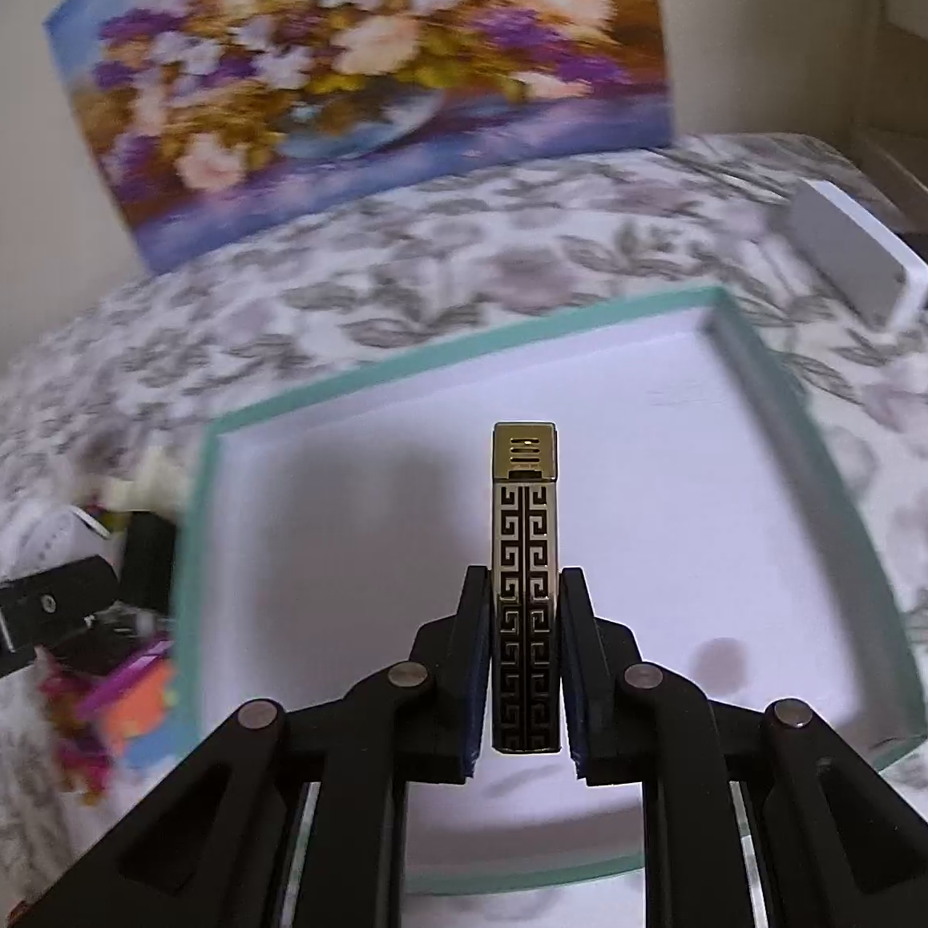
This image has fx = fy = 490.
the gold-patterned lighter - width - 0.015 m.
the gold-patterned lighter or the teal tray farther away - The teal tray.
